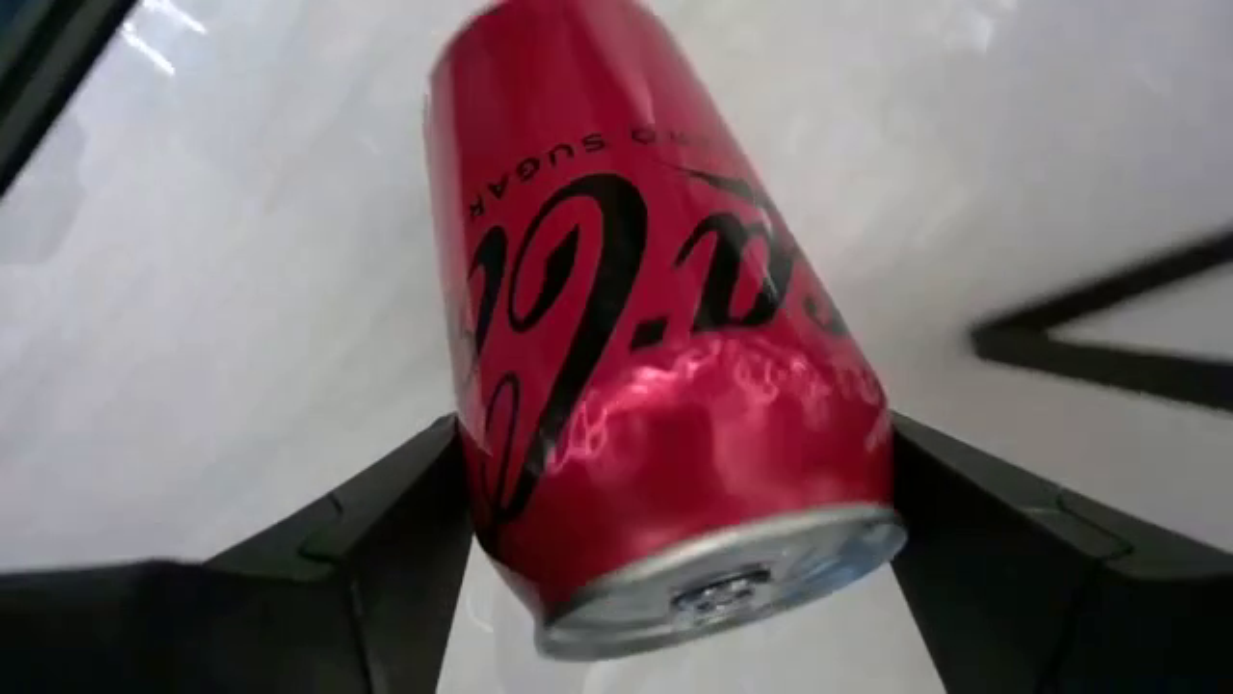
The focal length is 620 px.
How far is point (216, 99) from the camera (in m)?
0.184
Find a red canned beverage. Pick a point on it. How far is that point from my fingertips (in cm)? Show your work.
Where the fingertips would meet: at (675, 453), depth ≈ 10.9 cm
Red canned beverage: at (644, 347), depth ≈ 7.9 cm
Forward = object depth − fingertip depth = 7.9 − 10.9 = -3.0 cm
Right of the fingertips ≈ -0.7 cm
Down from the fingertips ≈ -1.8 cm
Total distance = √(forward² + right² + down²) = √((-3.0)² + (-0.7)² + (-1.8)²) = 3.6 cm
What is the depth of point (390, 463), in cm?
8.4
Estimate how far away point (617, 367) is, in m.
0.079
